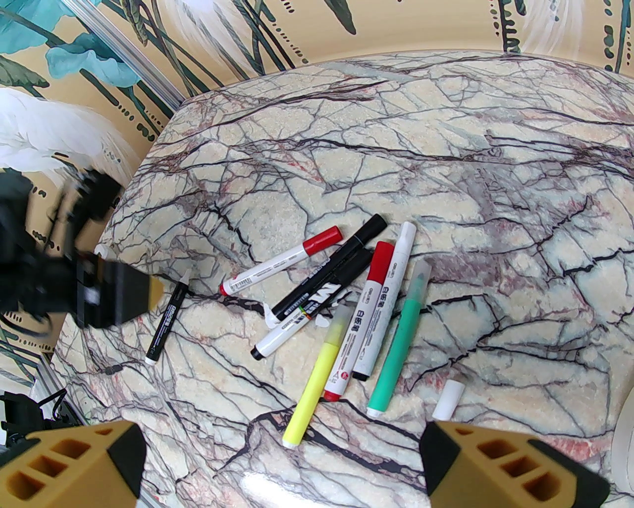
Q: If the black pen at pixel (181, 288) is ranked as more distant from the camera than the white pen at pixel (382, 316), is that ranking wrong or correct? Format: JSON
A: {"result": "correct"}
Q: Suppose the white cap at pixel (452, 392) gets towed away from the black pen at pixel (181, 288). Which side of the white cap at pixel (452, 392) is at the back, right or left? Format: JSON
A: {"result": "left"}
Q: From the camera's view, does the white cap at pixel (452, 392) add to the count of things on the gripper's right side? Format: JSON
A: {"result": "yes"}
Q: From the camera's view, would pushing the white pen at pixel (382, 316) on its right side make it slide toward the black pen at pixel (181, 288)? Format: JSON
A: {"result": "yes"}
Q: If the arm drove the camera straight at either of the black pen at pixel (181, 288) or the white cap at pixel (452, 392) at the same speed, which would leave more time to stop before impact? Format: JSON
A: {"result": "the black pen"}
